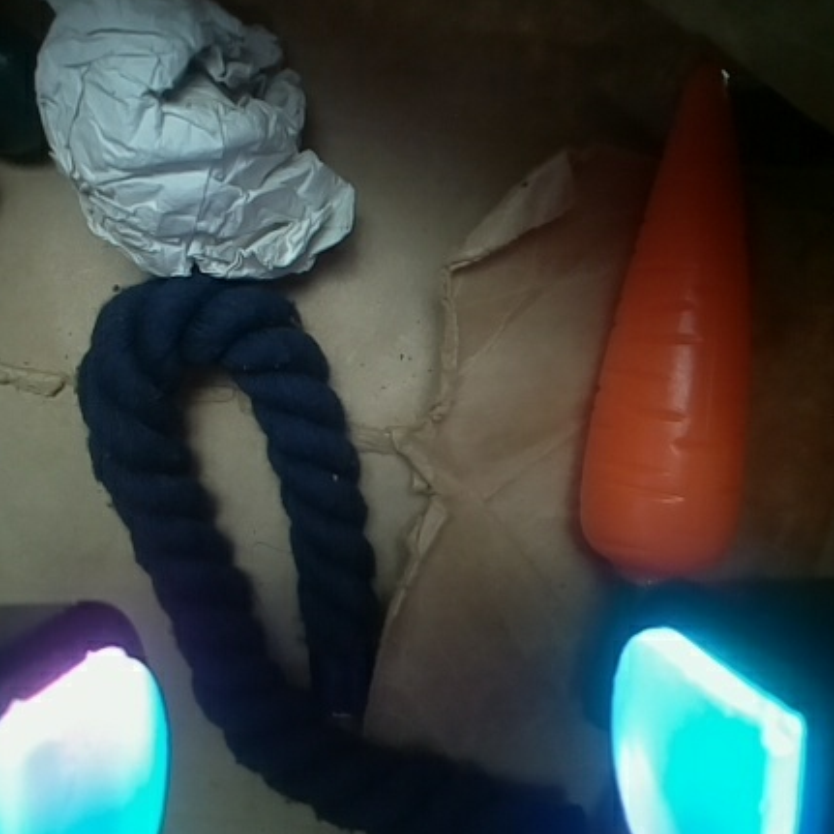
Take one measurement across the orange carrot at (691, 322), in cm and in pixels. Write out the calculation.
Actual span ≈ 2.6 cm
Edges: (615, 317), (752, 327)
Apparent span = sqrt((752 - 615)^2 + (327 - 317)^2) = 137 px
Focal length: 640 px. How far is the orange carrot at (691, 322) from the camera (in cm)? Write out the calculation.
Distance = focal length * actual span / apparent span = 640 * 2.6 / 137 = 12.1 cm
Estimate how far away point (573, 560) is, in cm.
14.4
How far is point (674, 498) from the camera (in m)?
0.121
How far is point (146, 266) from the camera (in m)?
0.112
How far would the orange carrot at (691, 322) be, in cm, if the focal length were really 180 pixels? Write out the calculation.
Distance = focal length * actual span / apparent span = 180 * 2.6 / 137 = 3.4 cm
